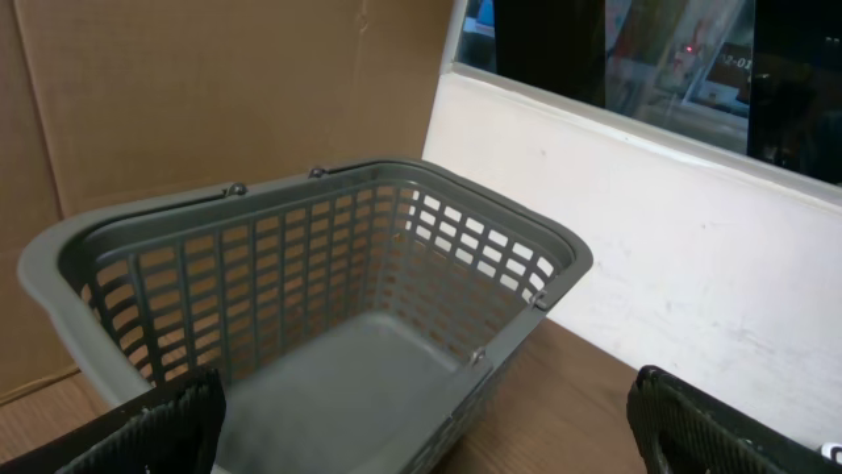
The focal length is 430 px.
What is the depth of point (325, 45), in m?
0.582
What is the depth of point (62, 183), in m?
0.410
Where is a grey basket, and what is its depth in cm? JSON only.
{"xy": [370, 263], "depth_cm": 62.5}
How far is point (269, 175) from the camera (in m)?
0.599
